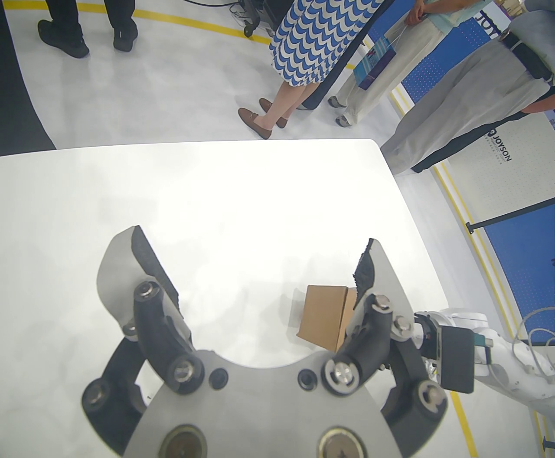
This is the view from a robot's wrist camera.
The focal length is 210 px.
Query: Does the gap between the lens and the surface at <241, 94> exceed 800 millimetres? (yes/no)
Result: yes
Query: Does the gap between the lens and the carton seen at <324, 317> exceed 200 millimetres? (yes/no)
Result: yes
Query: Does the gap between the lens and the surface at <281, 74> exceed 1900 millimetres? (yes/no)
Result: no
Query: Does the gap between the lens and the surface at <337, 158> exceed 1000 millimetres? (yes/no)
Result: no
